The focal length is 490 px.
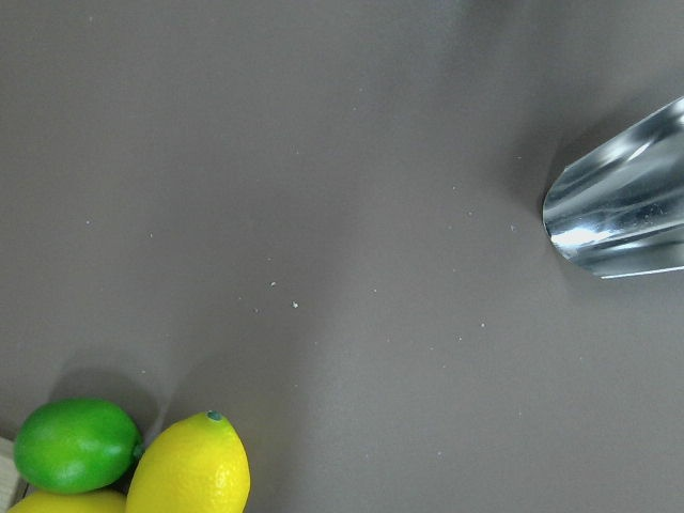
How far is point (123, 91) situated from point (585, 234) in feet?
0.968

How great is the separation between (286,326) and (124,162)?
14.5 cm

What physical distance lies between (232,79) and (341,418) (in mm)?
223

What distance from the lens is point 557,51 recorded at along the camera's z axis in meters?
0.295

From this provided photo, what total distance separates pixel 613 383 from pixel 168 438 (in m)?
0.271

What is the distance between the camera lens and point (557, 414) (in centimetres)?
31.1

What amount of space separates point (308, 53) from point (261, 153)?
6.6 centimetres

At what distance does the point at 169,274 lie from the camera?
0.314m

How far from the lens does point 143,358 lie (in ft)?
1.046

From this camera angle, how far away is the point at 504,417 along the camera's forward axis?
313 mm

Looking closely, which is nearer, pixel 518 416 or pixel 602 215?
pixel 602 215

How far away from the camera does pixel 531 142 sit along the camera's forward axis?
300 mm

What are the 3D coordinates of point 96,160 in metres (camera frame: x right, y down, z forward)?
(-0.155, -0.059, 0.310)

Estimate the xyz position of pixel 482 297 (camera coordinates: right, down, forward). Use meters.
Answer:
(0.087, 0.027, 0.308)

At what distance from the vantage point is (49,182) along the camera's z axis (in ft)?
1.024

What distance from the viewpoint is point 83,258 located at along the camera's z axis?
31.5 centimetres

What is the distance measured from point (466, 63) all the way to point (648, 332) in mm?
200

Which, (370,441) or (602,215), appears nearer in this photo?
(602,215)

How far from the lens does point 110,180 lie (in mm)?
311

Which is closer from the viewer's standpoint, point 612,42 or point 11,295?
point 612,42

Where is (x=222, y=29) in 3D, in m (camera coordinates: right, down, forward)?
(-0.073, -0.138, 0.301)
